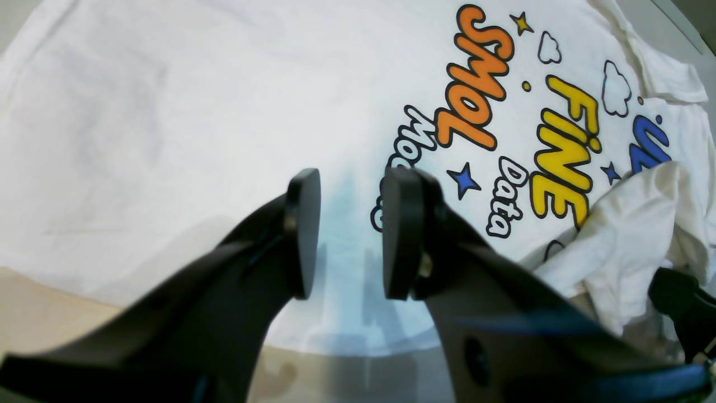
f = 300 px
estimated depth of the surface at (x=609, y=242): 239 millimeters
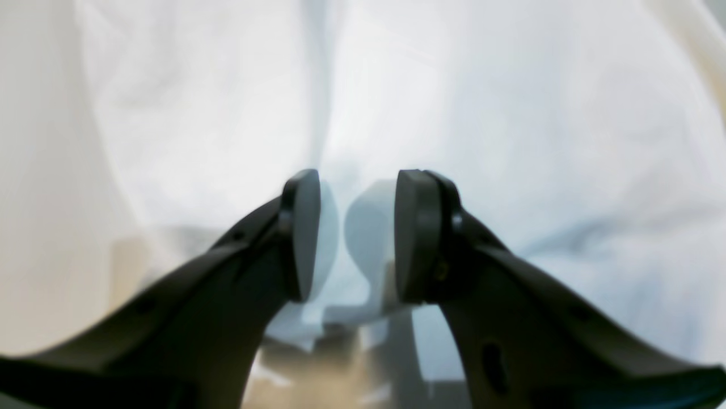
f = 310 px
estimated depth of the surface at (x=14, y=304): 118 millimeters
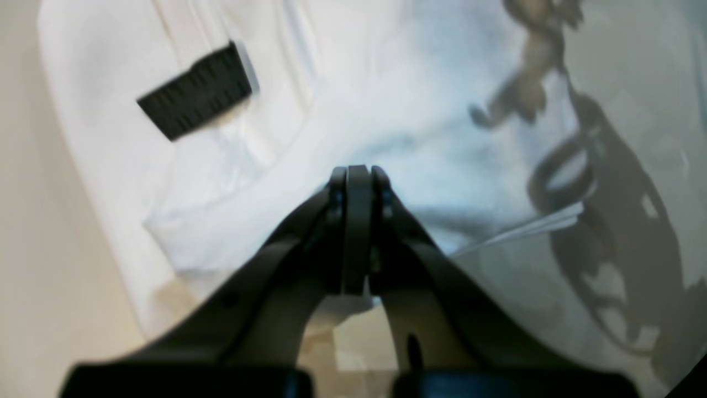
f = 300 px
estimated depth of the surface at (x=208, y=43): 147 millimeters
